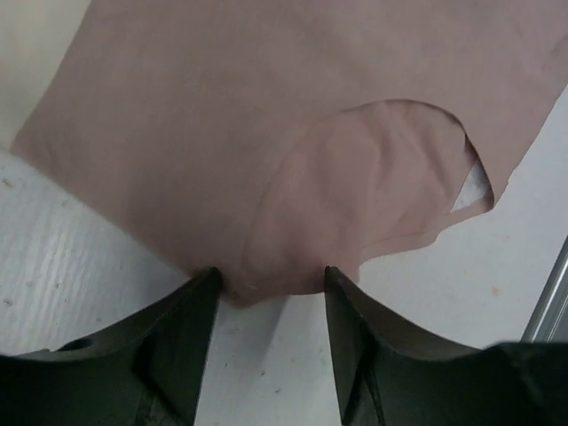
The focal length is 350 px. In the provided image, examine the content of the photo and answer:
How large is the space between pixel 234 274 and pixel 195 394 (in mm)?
55

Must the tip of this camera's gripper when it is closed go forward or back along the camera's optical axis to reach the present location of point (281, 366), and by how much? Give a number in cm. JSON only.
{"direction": "forward", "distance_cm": 3.0}

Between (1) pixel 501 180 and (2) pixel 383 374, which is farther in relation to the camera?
(1) pixel 501 180

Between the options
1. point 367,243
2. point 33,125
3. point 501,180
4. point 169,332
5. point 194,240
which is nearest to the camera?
point 169,332

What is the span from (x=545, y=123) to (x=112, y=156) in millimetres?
242

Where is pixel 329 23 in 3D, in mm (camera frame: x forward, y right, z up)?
(151, 18, 85)

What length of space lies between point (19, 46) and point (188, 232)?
0.282 ft

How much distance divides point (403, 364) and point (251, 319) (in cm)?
12.2

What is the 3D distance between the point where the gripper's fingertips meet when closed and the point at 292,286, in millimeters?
24

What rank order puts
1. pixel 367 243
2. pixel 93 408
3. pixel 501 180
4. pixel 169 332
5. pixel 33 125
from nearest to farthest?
pixel 93 408 < pixel 169 332 < pixel 33 125 < pixel 367 243 < pixel 501 180

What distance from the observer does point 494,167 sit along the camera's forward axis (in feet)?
0.666

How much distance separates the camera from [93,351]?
0.213 feet

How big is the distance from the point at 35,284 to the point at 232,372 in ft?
0.307

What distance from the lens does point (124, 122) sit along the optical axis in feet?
0.428

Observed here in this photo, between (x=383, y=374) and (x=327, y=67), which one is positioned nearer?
(x=383, y=374)

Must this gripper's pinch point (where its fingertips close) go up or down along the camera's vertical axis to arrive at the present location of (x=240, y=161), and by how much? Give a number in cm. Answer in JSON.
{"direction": "up", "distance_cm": 4.8}

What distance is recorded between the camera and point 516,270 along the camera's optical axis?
22.8cm

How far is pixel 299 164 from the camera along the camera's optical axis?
158 millimetres

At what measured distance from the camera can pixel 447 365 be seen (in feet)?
0.139

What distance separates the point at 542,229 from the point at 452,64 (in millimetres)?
133

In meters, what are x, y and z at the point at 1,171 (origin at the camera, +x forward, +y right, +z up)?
(0.120, -0.101, 0.016)

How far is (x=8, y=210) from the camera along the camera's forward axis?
0.123 m

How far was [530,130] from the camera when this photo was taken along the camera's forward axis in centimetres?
20.8

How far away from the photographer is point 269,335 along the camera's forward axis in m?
0.171

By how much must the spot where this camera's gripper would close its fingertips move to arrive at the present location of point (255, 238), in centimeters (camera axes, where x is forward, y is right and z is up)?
(0.9, -0.8, 1.4)

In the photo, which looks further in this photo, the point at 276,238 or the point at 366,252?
the point at 366,252

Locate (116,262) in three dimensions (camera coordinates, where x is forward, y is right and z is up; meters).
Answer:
(0.140, -0.070, -0.019)
